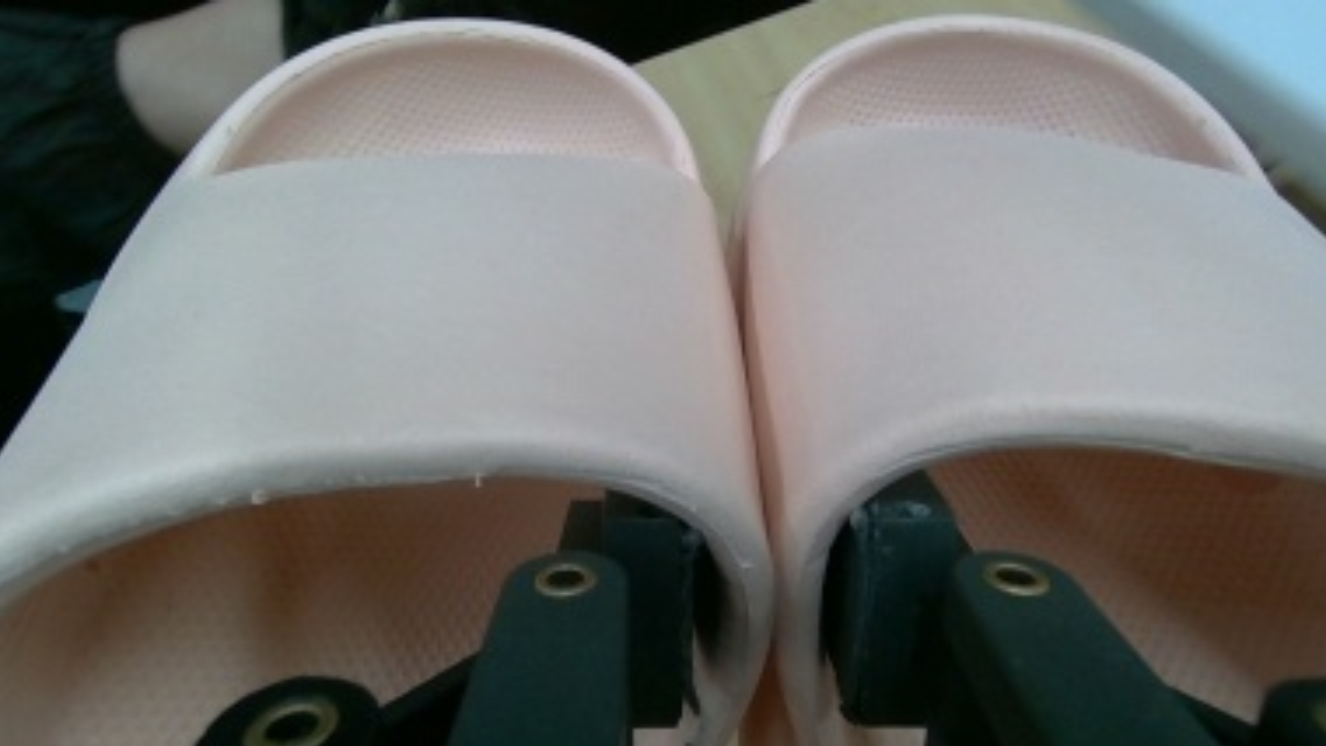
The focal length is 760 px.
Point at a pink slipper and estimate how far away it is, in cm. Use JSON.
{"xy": [404, 348], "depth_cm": 7.7}
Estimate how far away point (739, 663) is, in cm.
8.9
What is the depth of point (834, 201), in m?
0.107
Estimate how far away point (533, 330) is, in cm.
8.0
